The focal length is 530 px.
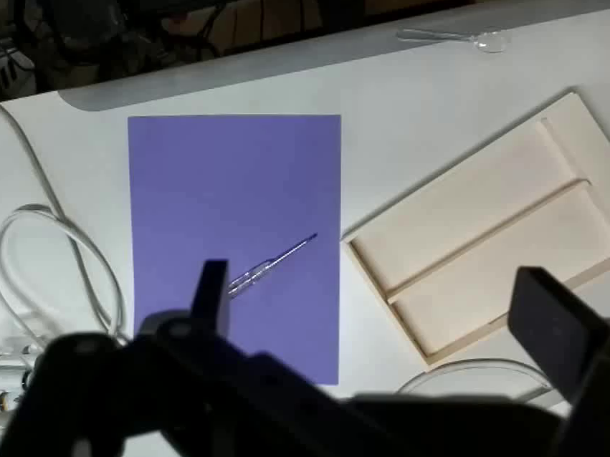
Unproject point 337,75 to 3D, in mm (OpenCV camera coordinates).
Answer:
(36, -174, 598)

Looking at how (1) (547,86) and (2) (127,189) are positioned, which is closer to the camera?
(1) (547,86)

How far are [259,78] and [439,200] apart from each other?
24.9 cm

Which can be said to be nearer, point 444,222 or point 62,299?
point 444,222

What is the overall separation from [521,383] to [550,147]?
270 mm

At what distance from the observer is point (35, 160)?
2.113ft

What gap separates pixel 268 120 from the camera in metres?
0.61

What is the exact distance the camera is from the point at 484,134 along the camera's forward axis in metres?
0.59

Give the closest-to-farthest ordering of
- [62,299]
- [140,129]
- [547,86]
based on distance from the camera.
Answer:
[547,86] → [140,129] → [62,299]

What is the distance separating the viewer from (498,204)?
59.8 centimetres

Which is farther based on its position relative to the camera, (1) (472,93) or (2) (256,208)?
(2) (256,208)

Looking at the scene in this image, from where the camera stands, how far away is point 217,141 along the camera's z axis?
0.62 meters

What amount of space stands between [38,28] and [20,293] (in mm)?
339

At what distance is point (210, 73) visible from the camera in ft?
2.01

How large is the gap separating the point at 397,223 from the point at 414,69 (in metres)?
0.17

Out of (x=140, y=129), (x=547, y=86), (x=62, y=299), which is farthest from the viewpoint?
(x=62, y=299)

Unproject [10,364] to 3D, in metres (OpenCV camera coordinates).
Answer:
(-0.389, 0.180, 0.676)

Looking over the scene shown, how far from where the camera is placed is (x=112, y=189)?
64.2 cm

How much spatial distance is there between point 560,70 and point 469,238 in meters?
0.20

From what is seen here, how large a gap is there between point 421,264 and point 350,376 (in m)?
0.16

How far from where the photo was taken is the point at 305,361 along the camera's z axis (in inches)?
25.58

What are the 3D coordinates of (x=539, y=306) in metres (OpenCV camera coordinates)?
(0.064, 0.021, 0.148)

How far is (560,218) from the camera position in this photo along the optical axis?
1.945 ft
